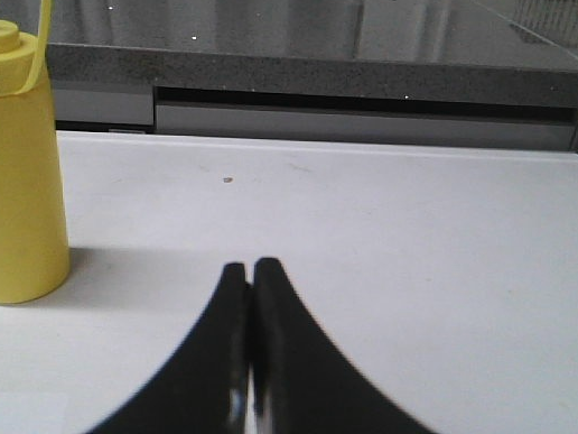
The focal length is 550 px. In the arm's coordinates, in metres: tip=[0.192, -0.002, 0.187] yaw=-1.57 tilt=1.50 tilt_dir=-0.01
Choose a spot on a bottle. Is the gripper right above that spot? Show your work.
Bottle: pixel (2, 166)
Spot straight below the gripper: below the picture
Gap right in the picture ≈ -0.144 m
Gap up in the picture ≈ 0.189 m
Picture right, in the arm's axes = (cos(yaw), sin(yaw)) = (cos(-1.57), sin(-1.57)) = (0.001, -1.000)
Picture up, in the arm's axes = (-sin(yaw), cos(yaw)) = (1.000, 0.001)
Move = gap right × picture right + gap up × picture up = -0.144 × (0.001, -1.000) + 0.189 × (1.000, 0.001) = (0.189, 0.144) m
Target = tip + move = (0.192, -0.002) + (0.189, 0.144) = (0.381, 0.142) m
Length of the move = √(0.189² + 0.144²) = 0.238 m
Lined up (within 0.02 m)? 0.238 ≥ 0.02, so no
